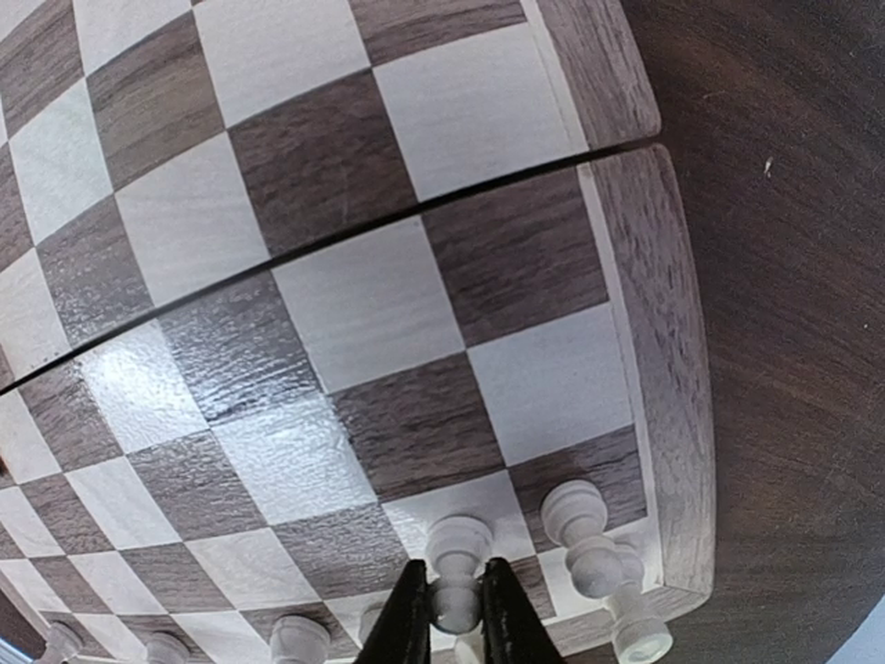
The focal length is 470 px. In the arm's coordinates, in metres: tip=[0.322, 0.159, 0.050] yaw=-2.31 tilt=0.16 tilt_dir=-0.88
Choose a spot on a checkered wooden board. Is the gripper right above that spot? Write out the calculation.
Checkered wooden board: pixel (185, 144)
Spot straight below the gripper: (456, 579)
Offset right in the picture: about -0.052 m
Offset up in the picture: about 0.093 m
Picture right, in the arm's axes = (cos(yaw), sin(yaw)) = (cos(-2.31), sin(-2.31)) = (-0.674, -0.739)
Picture up, in the arm's axes = (-sin(yaw), cos(yaw)) = (0.739, -0.674)
Move = offset right * picture right + offset up * picture up = -0.052 * (-0.674, -0.739) + 0.093 * (0.739, -0.674) = (0.104, -0.024) m
Goal = tip + move = (0.322, 0.159) + (0.104, -0.024) = (0.426, 0.135) m
Distance to move = sqrt(0.104^2 + (-0.024)^2) = 0.107 m
Lined up (within 0.02 m)? 0.107 >= 0.02, so no
